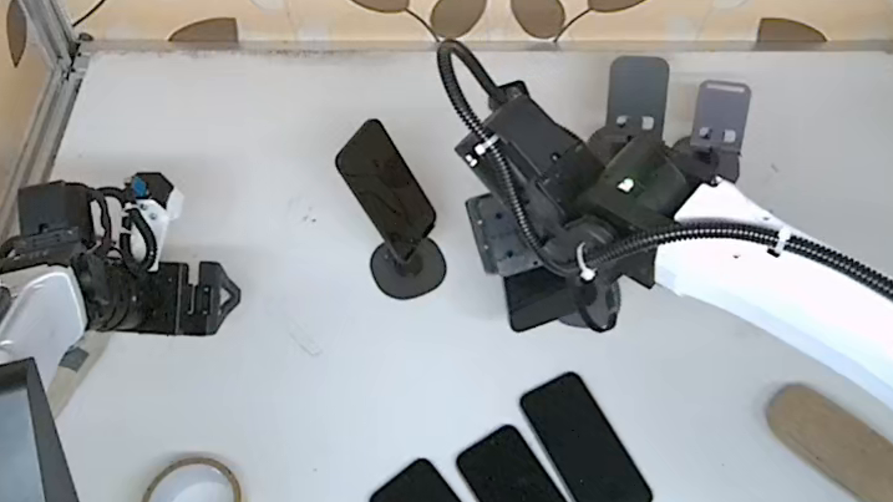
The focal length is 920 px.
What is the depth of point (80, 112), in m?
1.173
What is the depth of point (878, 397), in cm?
49.6
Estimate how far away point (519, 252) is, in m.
0.726
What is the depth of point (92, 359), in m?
0.943
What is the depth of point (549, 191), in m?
0.602
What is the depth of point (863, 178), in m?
1.101
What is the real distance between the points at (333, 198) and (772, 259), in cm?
49.2
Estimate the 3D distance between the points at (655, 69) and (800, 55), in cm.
30.0
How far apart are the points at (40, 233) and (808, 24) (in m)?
0.990
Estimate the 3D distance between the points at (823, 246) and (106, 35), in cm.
103.2
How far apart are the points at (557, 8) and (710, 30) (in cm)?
21.3
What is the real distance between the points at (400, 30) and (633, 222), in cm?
74.4
